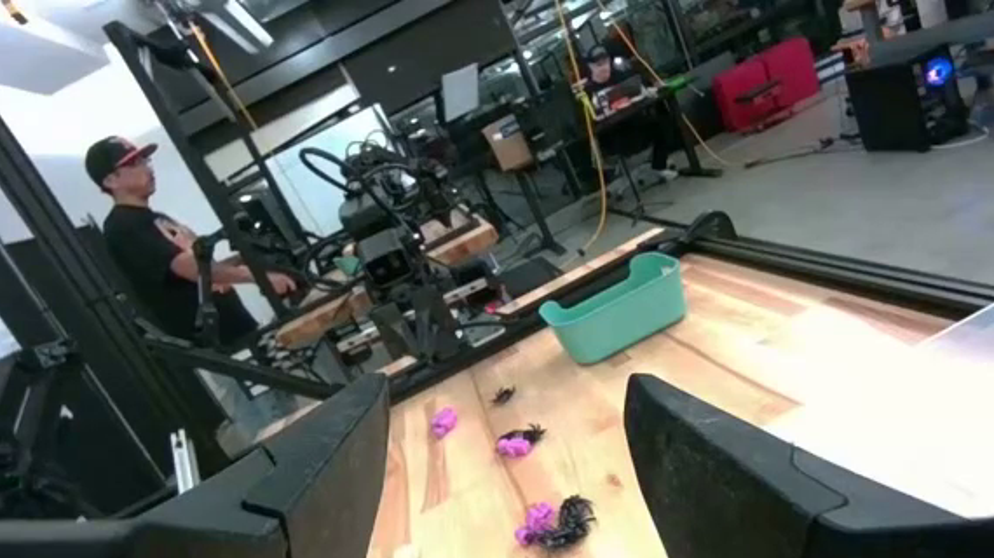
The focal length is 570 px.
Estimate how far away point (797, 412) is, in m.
0.403
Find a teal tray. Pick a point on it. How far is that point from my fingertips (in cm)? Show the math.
Where the fingertips would meet: at (523, 407), depth ~ 10.9 cm
Teal tray: at (639, 306), depth ~ 59.7 cm
Forward = object depth - fingertip depth = 59.7 - 10.9 = 48.8 cm
Right of the fingertips ~ 16.9 cm
Down from the fingertips ~ -2.4 cm
Straight-line distance = sqrt(forward**2 + right**2 + down**2) = sqrt(48.8**2 + 16.9**2 + (-2.4)**2) = 51.7 cm
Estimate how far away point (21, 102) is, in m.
2.973
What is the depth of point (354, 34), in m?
3.963
